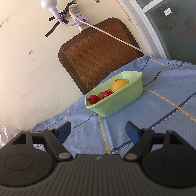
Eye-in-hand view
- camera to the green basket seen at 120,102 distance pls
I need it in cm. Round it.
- around 28 centimeters
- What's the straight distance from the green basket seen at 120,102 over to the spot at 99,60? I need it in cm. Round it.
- around 32 centimeters
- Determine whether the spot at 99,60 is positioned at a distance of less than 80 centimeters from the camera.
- yes
